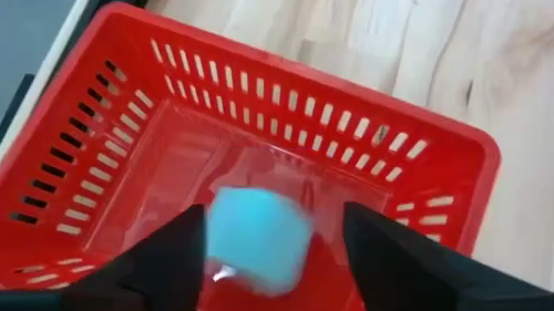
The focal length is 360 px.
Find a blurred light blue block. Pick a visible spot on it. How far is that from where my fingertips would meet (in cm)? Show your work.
Where the fingertips would meet: at (274, 220), depth: about 11.0 cm
Blurred light blue block: at (258, 236), depth: about 14.1 cm
Forward = object depth - fingertip depth = 14.1 - 11.0 = 3.1 cm
Right of the fingertips: about -0.3 cm
Down from the fingertips: about 1.2 cm
Straight-line distance = sqrt(forward^2 + right^2 + down^2) = sqrt(3.1^2 + (-0.3)^2 + 1.2^2) = 3.3 cm
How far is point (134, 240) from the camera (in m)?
0.174
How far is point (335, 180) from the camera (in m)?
0.170
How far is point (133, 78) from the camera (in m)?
0.170
